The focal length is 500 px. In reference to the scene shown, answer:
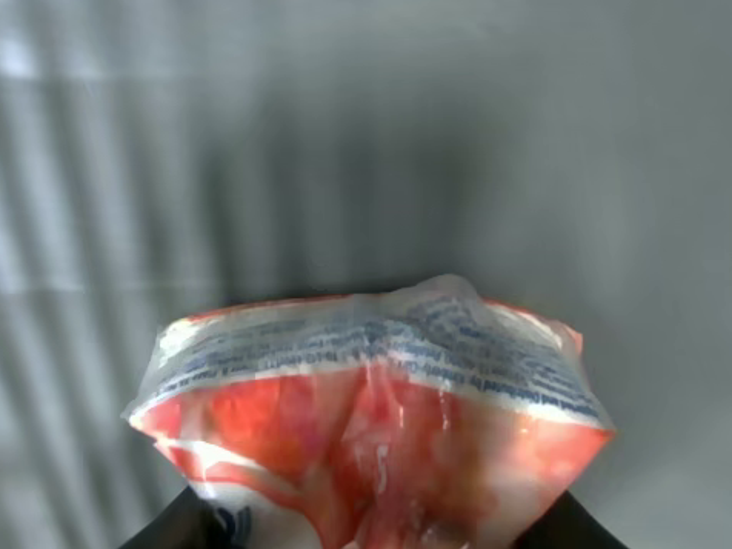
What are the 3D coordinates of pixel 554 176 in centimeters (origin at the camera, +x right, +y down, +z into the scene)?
(3.3, -1.7, 8.8)

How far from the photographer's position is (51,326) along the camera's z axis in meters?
0.10

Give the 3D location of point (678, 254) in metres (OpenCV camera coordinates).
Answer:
(0.058, -0.004, 0.091)

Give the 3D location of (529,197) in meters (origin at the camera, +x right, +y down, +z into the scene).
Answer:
(0.029, -0.014, 0.089)

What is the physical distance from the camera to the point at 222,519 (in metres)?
0.07

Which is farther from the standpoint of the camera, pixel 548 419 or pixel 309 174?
pixel 309 174

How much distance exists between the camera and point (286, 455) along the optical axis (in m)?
0.07

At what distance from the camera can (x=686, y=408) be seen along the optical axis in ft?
0.33

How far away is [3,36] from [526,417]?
3.96 inches

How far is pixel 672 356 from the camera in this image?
9.7 centimetres

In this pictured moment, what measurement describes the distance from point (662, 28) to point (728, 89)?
0.052 feet

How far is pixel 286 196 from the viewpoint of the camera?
0.09 m

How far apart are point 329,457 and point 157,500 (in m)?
0.06

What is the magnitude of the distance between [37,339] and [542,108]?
0.10m

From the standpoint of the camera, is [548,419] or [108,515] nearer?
[548,419]

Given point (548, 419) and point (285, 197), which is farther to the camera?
point (285, 197)

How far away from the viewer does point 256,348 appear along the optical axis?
0.08 metres

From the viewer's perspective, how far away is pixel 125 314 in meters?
0.10

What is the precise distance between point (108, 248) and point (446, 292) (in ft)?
0.21

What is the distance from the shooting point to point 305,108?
8.6 centimetres

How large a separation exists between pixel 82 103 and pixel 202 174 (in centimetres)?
2.2
